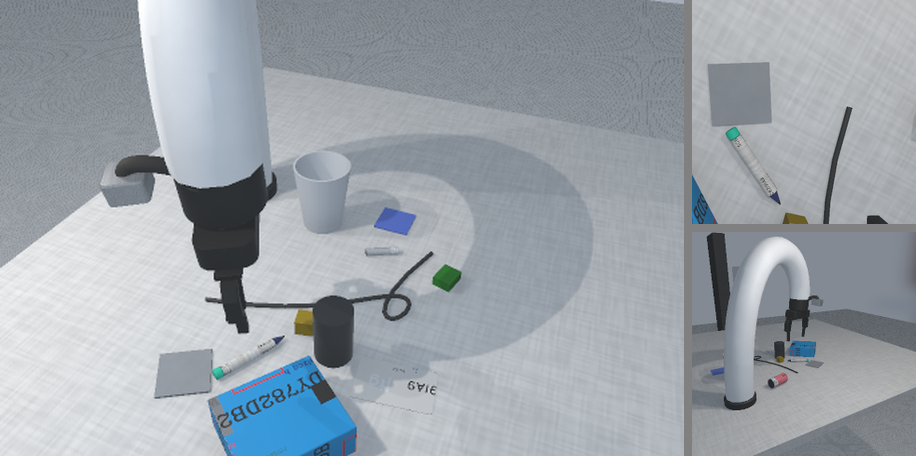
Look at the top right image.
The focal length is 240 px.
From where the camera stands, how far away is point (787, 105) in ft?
0.779

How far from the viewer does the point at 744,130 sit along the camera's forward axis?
0.229 meters

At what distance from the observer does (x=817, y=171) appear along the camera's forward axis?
0.252 metres

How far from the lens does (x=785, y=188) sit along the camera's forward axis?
0.245 meters

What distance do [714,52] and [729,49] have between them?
14 millimetres

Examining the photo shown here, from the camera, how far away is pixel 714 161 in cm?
22.4

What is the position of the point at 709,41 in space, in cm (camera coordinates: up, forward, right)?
(6.5, 21.4, -8.6)

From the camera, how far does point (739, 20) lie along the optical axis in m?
0.219

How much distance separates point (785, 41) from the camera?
9.11 inches

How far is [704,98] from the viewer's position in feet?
0.712

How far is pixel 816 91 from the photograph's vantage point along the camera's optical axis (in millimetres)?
244

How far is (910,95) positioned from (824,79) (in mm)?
94

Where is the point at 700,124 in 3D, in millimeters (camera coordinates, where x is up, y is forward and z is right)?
(-11, 218, -97)

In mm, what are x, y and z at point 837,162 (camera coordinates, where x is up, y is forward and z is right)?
(-52, 256, 34)
